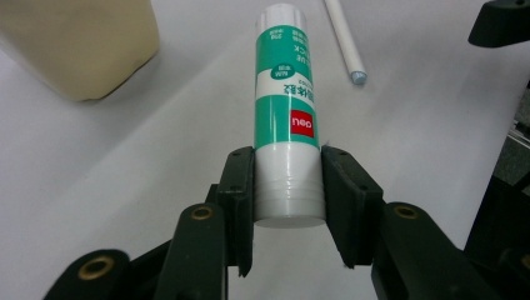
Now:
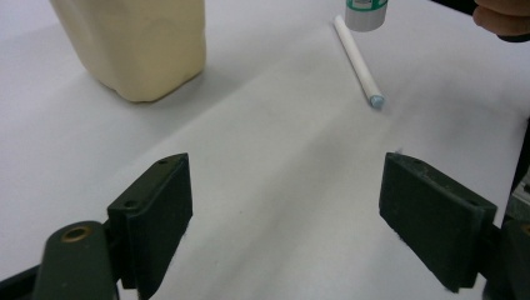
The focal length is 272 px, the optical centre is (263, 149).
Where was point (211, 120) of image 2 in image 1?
[171, 115]
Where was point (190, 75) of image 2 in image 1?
[142, 60]
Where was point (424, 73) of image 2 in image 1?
[416, 34]
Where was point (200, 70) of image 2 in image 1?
[155, 51]
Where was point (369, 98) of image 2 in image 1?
[350, 74]
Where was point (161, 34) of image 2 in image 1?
[87, 26]
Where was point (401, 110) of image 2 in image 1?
[386, 86]
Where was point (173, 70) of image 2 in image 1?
[117, 61]
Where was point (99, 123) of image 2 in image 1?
[42, 129]
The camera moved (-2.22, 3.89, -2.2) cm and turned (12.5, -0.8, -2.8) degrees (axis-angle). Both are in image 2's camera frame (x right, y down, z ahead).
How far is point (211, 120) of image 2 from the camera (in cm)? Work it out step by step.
Same point in image 1: (171, 115)
Lens distortion: small
With the camera's turn undone = (171, 115) rotated by (-12.5, 0.8, 2.8) degrees = (176, 170)
Shift in y = 170 − 120 = 50 px
Pixels from centre = 170 − 149 = 21 px
Depth = (focal length × move down − pixels from centre × move ahead) ÷ shift = (272 × 3.89 − 21 × (-2.2)) ÷ 50 = (1058.08 − (-46.2)) ÷ 50 = 1104.28 ÷ 50 = 22.1 cm
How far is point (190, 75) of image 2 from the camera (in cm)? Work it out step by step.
Same point in image 1: (142, 60)
Lens distortion: small
With the camera's turn undone = (142, 60) rotated by (-12.5, 0.8, 2.8) degrees = (155, 117)
Shift in y = 117 − 75 = 42 px
Pixels from centre = 117 − 149 = -32 px
Depth = (focal length × move down − pixels from centre × move ahead) ÷ shift = (272 × 3.89 − (-32) × (-2.2)) ÷ 42 = (1058.08 − 70.4) ÷ 42 = 987.68 ÷ 42 = 23.5 cm
